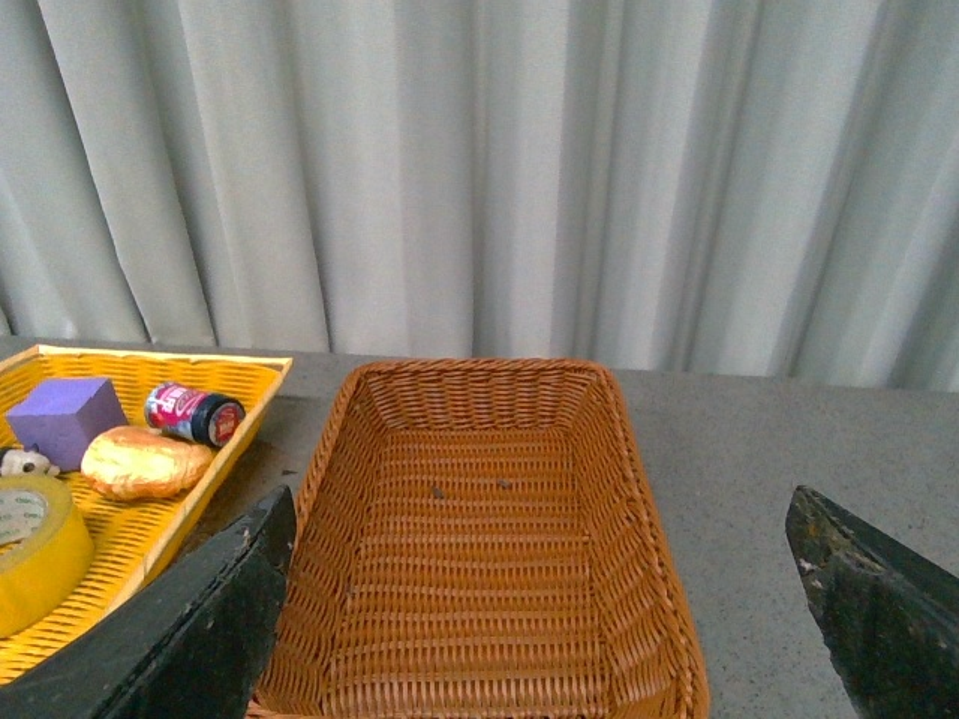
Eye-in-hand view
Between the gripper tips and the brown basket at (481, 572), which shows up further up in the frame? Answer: The gripper tips.
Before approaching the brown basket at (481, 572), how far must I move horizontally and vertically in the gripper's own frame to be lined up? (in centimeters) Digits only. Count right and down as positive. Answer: -0.8, 26.2
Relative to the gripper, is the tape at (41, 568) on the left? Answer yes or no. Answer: Yes.
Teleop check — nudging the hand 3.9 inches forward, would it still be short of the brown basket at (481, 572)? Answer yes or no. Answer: Yes.
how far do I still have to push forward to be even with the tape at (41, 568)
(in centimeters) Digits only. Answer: 19.0
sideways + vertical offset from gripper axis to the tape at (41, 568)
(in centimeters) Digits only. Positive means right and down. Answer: -29.4, 23.7
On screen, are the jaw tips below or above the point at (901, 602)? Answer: Above.
